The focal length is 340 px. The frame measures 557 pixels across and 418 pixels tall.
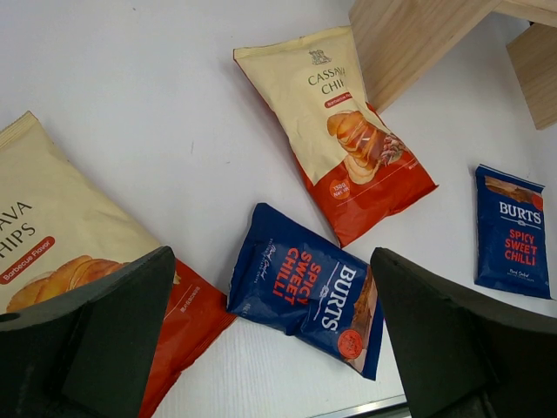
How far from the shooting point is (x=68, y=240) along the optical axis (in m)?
0.296

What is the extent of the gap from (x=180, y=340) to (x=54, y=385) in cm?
26.1

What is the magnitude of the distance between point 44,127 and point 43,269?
16.9cm

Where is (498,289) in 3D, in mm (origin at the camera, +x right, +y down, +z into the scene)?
(326, 115, 501)

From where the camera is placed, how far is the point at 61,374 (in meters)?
0.071

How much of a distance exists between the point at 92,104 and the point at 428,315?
1.375 feet

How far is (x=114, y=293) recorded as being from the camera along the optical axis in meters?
0.094

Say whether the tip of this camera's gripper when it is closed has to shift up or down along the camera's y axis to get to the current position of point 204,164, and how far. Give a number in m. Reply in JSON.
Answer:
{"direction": "up", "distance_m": 0.077}

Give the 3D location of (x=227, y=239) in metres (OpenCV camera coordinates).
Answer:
(-0.060, 0.032, 0.392)

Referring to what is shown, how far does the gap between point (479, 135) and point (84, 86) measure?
2.016ft

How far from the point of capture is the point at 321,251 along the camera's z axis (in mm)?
395

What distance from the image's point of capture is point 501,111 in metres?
0.639

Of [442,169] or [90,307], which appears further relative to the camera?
[442,169]

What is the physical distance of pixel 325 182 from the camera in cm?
42.6

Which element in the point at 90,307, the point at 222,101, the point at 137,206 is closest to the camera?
the point at 90,307

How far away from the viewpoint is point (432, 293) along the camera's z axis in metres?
0.094

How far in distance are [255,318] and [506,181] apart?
0.471 m

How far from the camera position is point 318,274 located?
391 millimetres

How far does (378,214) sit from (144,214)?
0.284 metres

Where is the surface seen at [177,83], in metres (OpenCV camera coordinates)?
(-0.131, -0.165, 0.431)

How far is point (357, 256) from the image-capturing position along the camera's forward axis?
17.35 inches

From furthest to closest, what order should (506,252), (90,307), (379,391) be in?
(506,252) > (379,391) > (90,307)

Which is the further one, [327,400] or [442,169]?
[442,169]

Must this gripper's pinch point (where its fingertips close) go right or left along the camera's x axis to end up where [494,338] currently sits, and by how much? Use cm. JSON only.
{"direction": "right", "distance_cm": 4.5}

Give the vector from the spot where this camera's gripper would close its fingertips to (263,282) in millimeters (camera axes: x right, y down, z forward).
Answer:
(-15, 55, 208)

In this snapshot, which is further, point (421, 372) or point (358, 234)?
point (358, 234)

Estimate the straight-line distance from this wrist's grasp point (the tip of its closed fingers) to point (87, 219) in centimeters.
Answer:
23.6
